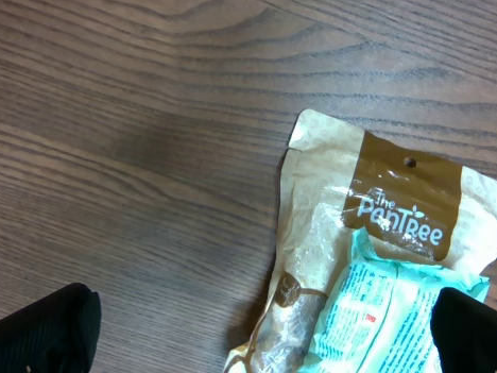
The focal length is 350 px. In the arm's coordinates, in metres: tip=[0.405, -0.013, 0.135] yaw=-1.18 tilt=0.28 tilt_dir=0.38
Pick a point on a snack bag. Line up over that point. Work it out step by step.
Snack bag: at (431, 208)
Where the gripper would land: (257, 196)
Offset right in the picture ≈ 0.105 m
Offset up in the picture ≈ -0.001 m
Picture right, in the arm's axes = (cos(yaw), sin(yaw)) = (cos(-1.18), sin(-1.18)) = (0.381, -0.925)
Picture up, in the arm's axes = (-sin(yaw), cos(yaw)) = (0.925, 0.381)
Move = offset right × picture right + offset up × picture up = 0.105 × (0.381, -0.925) + (-0.001) × (0.925, 0.381) = (0.039, -0.098) m
New position = tip + move = (0.405, -0.013) + (0.039, -0.098) = (0.444, -0.111) m
Distance to move = √(0.039² + (-0.098)²) = 0.105 m
Lined up already (within 0.02 m)? 0.105 ≥ 0.02, so no
